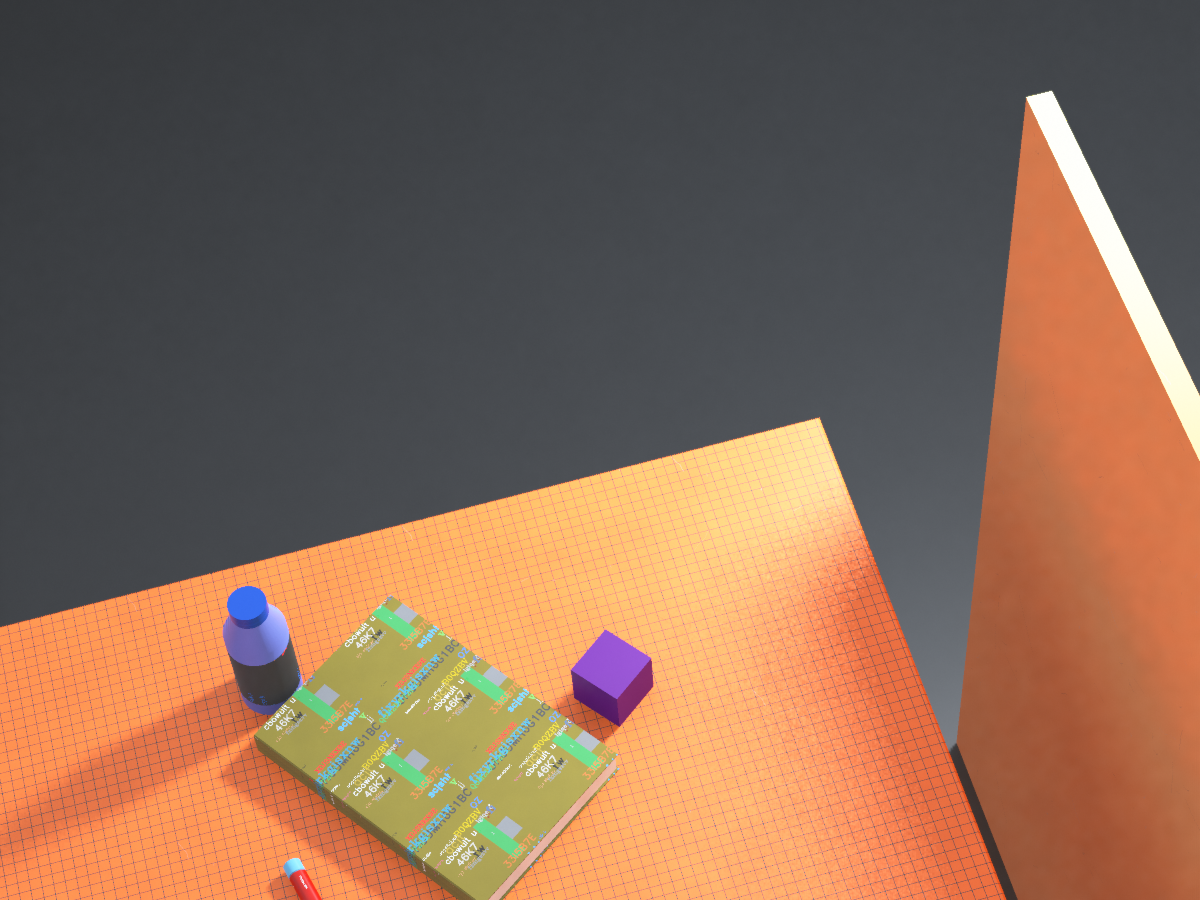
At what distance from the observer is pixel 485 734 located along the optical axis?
2189mm

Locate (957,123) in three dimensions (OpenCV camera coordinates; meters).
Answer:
(0.428, -0.391, 3.415)

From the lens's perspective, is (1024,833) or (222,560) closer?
(1024,833)

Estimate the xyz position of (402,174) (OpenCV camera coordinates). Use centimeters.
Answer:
(-23.7, -33.0, 341.6)

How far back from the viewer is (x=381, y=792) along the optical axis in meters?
2.166

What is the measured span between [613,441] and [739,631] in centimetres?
94.3

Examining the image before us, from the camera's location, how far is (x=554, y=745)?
7.156ft

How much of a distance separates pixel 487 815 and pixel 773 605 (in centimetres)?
29.5

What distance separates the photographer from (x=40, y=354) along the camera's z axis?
129.64 inches

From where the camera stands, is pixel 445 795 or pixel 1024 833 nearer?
pixel 445 795

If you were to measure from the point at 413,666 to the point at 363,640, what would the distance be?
0.155 feet

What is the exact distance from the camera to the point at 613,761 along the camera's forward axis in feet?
7.153

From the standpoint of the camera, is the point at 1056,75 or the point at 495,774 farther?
the point at 1056,75

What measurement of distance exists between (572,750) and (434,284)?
123.0 centimetres

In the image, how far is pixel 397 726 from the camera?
2197 millimetres

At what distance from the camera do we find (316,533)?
3.135 meters

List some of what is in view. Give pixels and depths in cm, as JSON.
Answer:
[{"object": "book", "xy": [437, 754], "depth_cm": 218.2}, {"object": "bottle", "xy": [260, 651], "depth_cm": 216.0}]

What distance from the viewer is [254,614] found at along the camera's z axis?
213.8 centimetres
